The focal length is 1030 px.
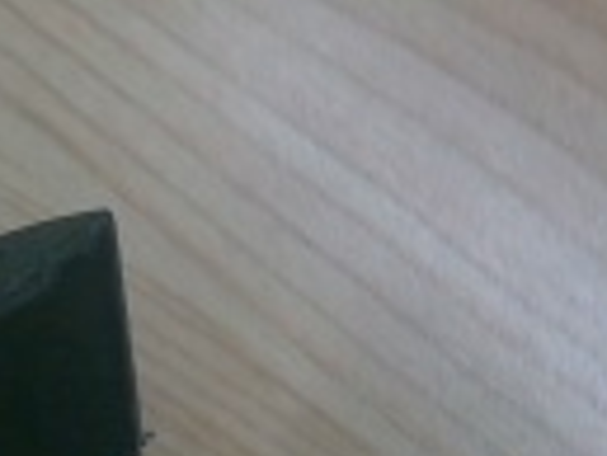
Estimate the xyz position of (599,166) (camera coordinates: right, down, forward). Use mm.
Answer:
(37, -8, 125)

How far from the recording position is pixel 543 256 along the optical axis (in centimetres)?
12.2

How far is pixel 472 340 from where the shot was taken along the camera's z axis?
0.394 feet

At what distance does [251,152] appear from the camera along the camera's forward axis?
136mm

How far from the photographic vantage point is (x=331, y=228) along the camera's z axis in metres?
0.130

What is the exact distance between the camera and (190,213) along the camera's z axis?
0.440ft

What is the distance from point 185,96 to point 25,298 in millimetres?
67

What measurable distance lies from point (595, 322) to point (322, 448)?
3.5 centimetres

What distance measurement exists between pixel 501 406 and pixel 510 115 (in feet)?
0.125

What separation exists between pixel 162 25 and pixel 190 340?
0.150 feet

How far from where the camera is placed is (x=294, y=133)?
136 millimetres

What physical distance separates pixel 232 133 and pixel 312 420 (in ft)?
0.130

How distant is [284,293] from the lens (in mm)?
127

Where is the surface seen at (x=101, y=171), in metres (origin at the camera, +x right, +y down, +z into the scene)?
(-0.025, -0.007, 0.139)

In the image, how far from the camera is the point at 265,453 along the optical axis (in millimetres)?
120

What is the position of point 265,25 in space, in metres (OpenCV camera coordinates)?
(-0.005, -0.028, 0.143)

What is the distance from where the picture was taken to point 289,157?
0.134 meters

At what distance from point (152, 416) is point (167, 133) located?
37 mm
